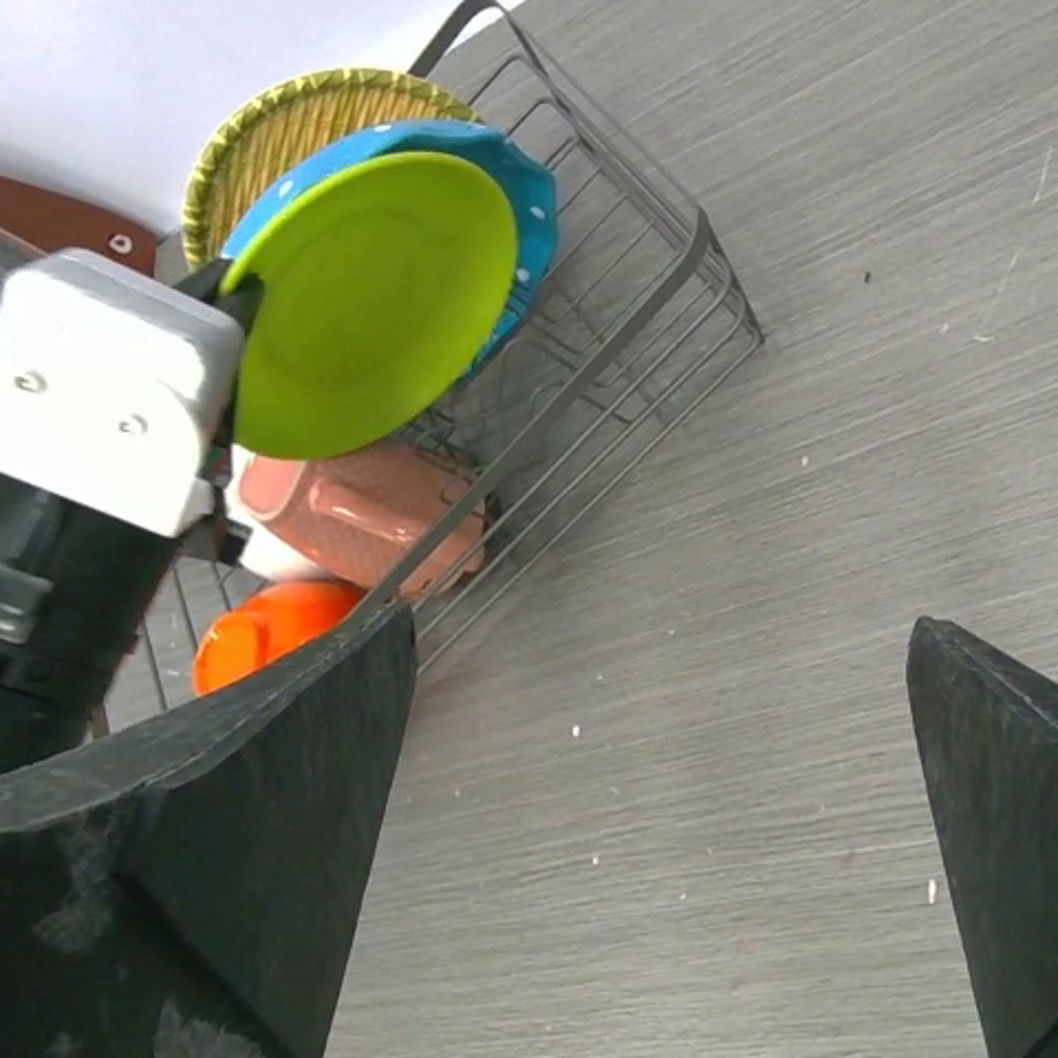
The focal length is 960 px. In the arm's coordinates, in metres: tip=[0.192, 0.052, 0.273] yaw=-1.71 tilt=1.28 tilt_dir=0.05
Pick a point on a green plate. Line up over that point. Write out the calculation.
Green plate: at (378, 258)
Spot straight below the gripper: (1029, 776)
Gap right in the picture ≈ -0.192 m
Gap up in the picture ≈ 0.195 m
Picture right, in the arm's axes = (cos(yaw), sin(yaw)) = (cos(-1.71), sin(-1.71)) = (-0.139, -0.990)
Picture up, in the arm's axes = (-sin(yaw), cos(yaw)) = (0.990, -0.139)
Move = gap right × picture right + gap up × picture up = -0.192 × (-0.139, -0.990) + 0.195 × (0.990, -0.139) = (0.220, 0.163) m
New position = tip + move = (0.192, 0.052) + (0.220, 0.163) = (0.412, 0.215) m
Distance to move = √(0.220² + 0.163²) = 0.274 m
Lined up before the move (within 0.02 m)? 0.274 ≥ 0.02, so no
